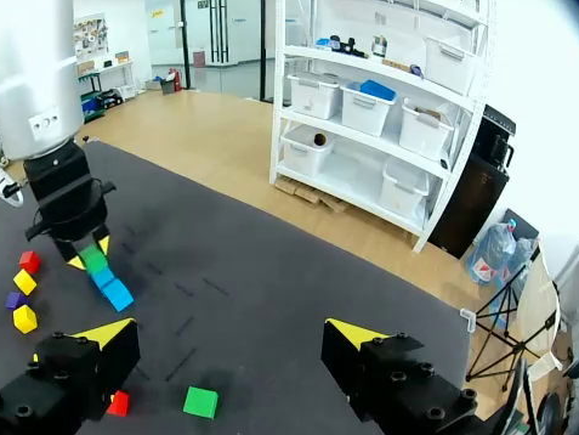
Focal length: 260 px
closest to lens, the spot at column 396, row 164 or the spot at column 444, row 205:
The spot at column 444, row 205.
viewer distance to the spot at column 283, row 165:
1.7m.
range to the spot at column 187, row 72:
3.3m.
